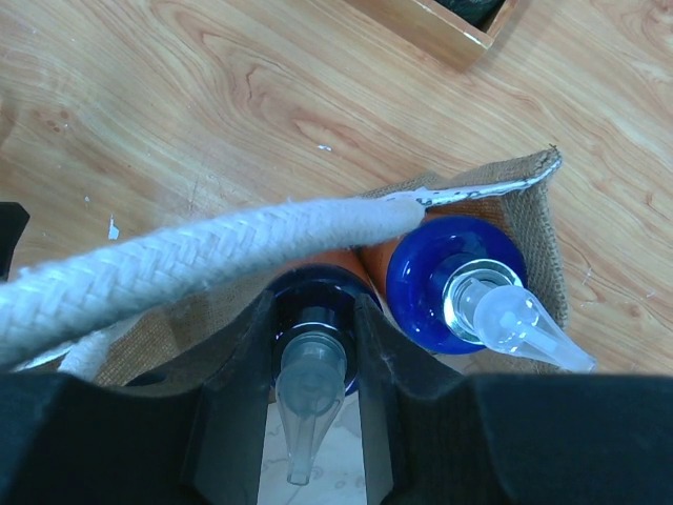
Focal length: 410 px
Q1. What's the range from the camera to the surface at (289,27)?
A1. The surface at (289,27) sits about 276 mm away.

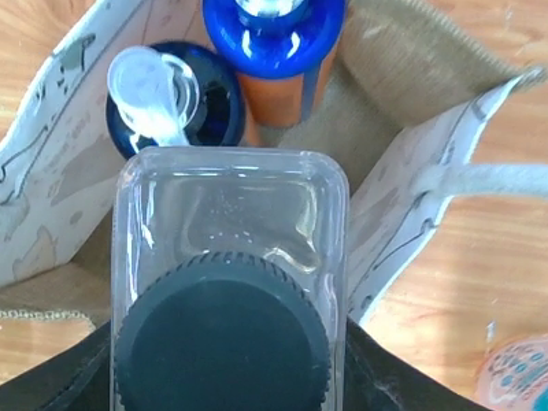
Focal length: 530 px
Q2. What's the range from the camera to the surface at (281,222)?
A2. The surface at (281,222) sits about 112 mm away.

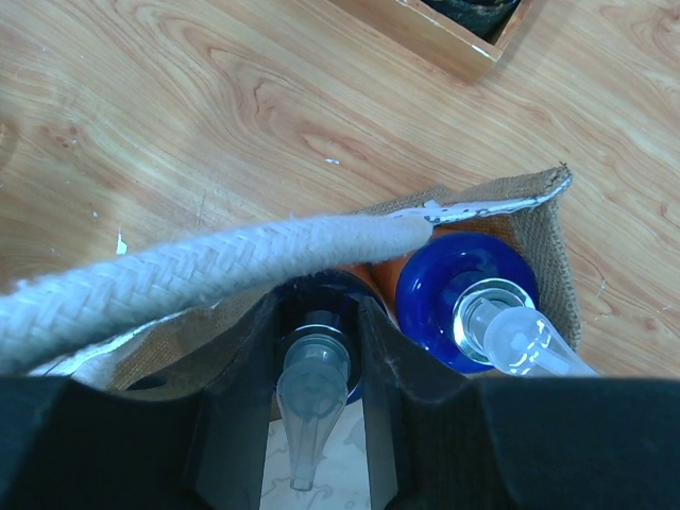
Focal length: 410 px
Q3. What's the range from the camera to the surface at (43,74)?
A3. The surface at (43,74) sits about 279 mm away.

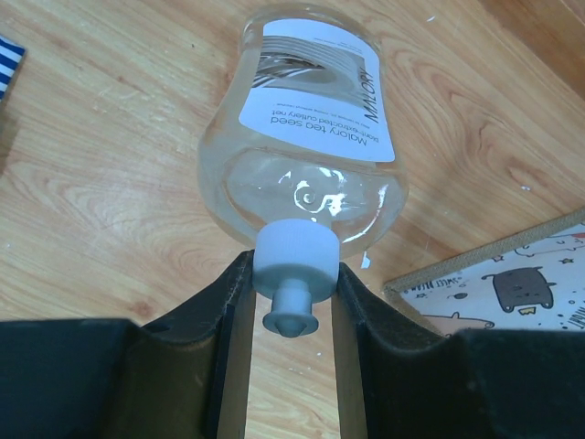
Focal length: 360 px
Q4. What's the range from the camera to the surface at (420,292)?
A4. The surface at (420,292) sits about 297 mm away.

